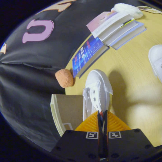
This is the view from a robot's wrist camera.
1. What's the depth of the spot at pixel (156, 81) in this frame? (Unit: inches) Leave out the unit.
4.4
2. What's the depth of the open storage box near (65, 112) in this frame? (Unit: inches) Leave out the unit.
8.7
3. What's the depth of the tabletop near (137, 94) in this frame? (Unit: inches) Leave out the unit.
6.3
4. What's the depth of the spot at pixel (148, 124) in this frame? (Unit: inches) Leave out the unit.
4.3
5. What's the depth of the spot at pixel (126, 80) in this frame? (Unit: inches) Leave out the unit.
7.7
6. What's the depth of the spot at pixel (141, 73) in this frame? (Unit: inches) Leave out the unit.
6.0
